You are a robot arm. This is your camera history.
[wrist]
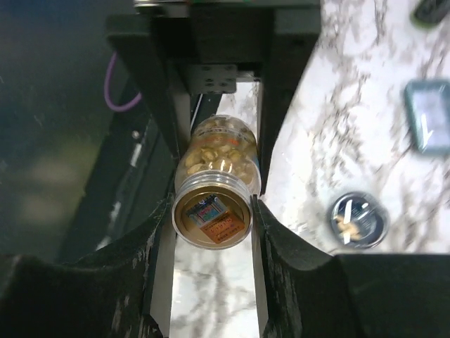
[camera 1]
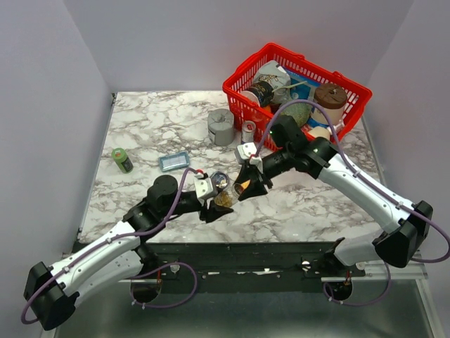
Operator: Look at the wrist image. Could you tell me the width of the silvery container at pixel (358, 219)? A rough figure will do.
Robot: 3 inches wide.
